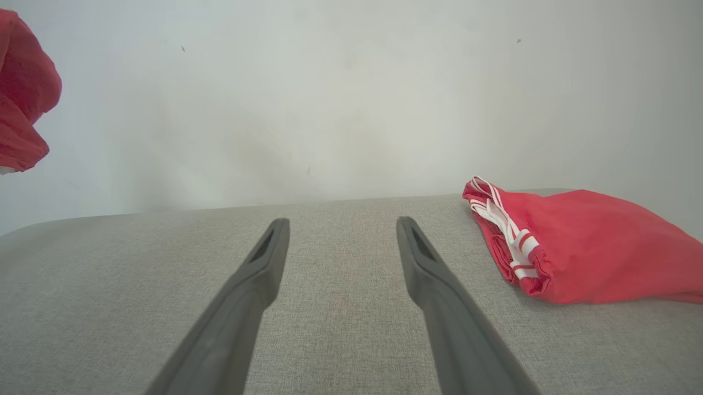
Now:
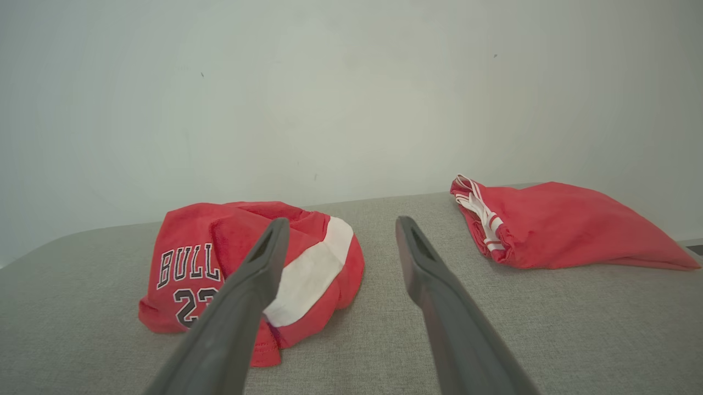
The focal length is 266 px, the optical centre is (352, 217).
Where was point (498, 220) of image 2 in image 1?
[532, 240]
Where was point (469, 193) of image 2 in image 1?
[486, 199]
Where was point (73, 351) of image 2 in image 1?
out of view
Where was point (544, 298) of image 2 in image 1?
[589, 346]
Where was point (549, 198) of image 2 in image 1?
[585, 210]
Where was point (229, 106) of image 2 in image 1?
[211, 85]
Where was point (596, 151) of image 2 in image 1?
[620, 155]
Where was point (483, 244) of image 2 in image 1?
[508, 267]
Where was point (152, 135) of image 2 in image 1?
[125, 116]
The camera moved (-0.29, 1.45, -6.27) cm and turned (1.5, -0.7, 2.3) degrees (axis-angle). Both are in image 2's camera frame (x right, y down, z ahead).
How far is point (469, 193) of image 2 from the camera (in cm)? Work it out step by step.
In image 1: (486, 199)
Lens distortion: small
Without the rotation = (486, 199) rotated by (-1.5, 0.7, -2.3) degrees = (489, 200)
Parallax in x = 489 - 469 = 20 px
Pixels from centre = 489 - 352 = 137 px
Depth = (focal length × move right - pixels from centre × move ahead) / parallax = (266 × (-0.29) - 137 × (-6.27)) / 20 = (-77.14 - (-858.99)) / 20 = 781.85 / 20 = 39.1 cm
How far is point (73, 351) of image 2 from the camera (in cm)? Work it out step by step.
In image 1: out of view, so can't triangulate
Depth by eye ≈ 24.3 cm
